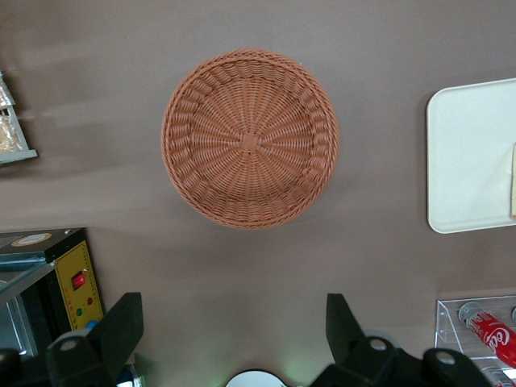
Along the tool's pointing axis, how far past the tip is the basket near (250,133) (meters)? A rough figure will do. roughly 0.42 metres
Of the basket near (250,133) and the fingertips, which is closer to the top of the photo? the basket near (250,133)
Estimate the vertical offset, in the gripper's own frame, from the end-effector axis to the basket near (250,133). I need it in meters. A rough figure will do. up by 0.10 metres
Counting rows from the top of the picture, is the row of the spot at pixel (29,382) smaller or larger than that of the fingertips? larger
